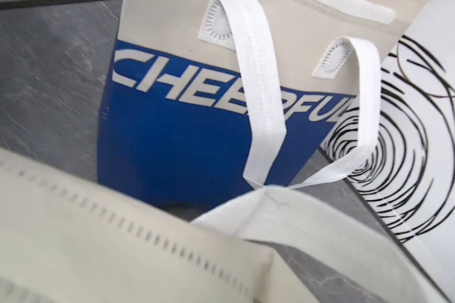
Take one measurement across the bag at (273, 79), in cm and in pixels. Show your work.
Actual size ≈ 16.9 cm
Endpoints: (120, 28), (378, 114)
Apparent size = √((378 − 120)² + (114 − 28)²) = 272 px
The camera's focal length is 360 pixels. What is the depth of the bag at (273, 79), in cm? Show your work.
Depth = focal length × actual size ÷ apparent size = 360 × 16.9 ÷ 272 = 22.4 cm
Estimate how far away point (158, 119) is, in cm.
25.8
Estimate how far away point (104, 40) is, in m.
0.459
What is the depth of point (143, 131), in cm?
26.6
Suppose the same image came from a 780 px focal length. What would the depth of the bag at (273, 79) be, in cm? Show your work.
Depth = focal length × actual size ÷ apparent size = 780 × 16.9 ÷ 272 = 48.5 cm
